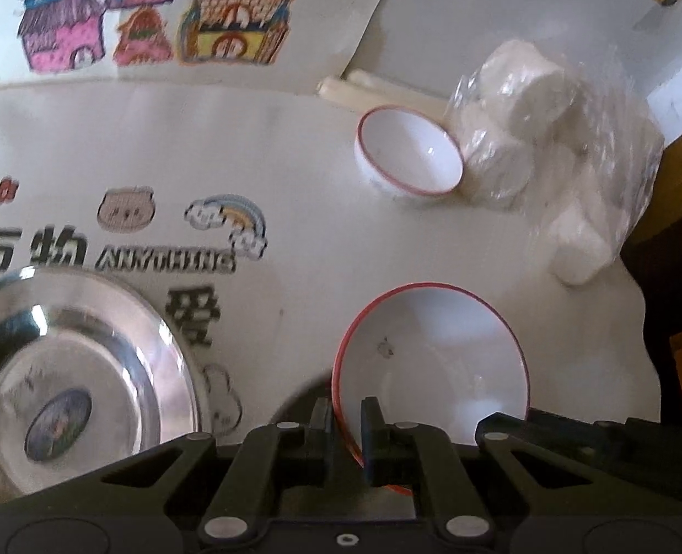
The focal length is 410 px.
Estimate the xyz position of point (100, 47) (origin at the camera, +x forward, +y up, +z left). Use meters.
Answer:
(0.255, 0.191, 0.195)

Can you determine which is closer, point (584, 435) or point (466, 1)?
point (584, 435)

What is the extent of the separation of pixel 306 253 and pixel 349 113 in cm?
15.1

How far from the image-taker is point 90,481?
2.52 inches

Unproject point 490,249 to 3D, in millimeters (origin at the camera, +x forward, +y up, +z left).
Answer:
(333, 24, -126)

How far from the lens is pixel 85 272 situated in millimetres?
188

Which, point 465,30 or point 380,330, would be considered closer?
point 380,330

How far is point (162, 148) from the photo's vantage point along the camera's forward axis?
0.272 m

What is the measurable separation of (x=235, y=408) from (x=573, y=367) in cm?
27.9

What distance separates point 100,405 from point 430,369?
6.73 inches

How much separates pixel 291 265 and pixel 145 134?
153 millimetres

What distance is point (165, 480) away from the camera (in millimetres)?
71

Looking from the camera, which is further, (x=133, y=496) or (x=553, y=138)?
(x=553, y=138)

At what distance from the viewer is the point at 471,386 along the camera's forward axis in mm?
181

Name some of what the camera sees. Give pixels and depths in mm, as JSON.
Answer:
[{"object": "white-covered counter", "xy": [316, 161], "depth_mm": 311}, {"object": "shiny round steel plate", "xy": [62, 387], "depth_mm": 180}]

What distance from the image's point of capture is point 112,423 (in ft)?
0.599

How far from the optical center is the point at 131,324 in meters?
0.193

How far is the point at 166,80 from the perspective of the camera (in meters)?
0.299
